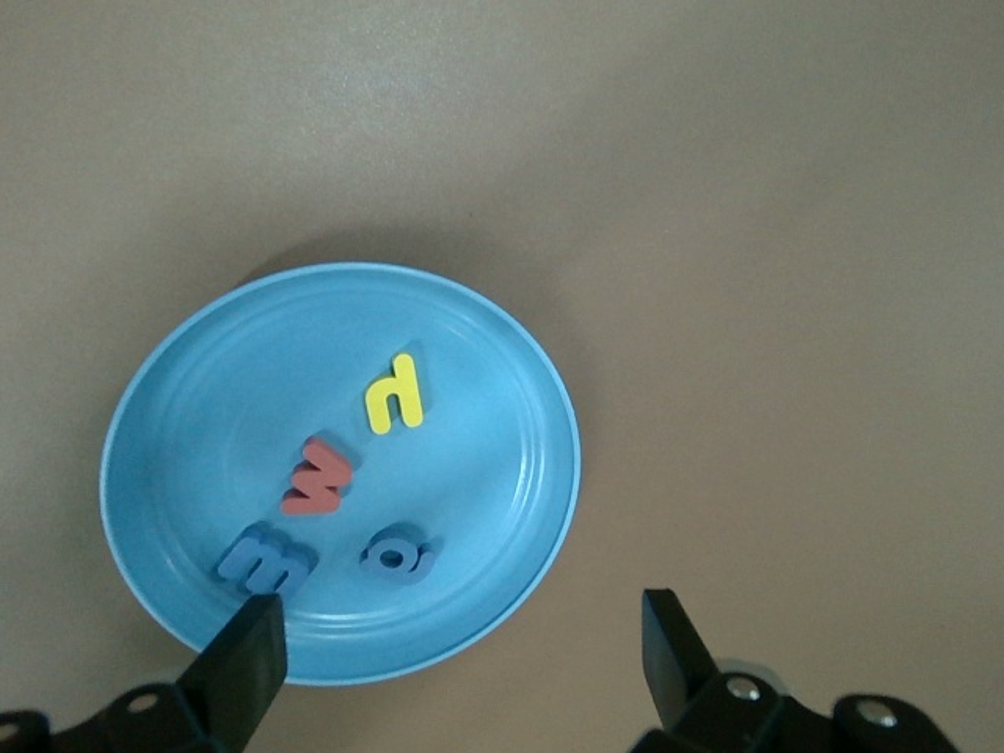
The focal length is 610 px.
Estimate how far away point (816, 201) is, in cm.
30.0
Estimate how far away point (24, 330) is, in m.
0.23
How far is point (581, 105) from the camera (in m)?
0.26
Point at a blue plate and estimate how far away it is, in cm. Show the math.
Pixel: (273, 367)
Edge pixels: (124, 396), (558, 545)
Size in the image = √((558 − 124)² + (545 − 396)²) = 459 px
True size ≈ 19.4 cm
Distance = focal length × true size / size in the image = 610 × 19.4 / 459 = 25.8 cm
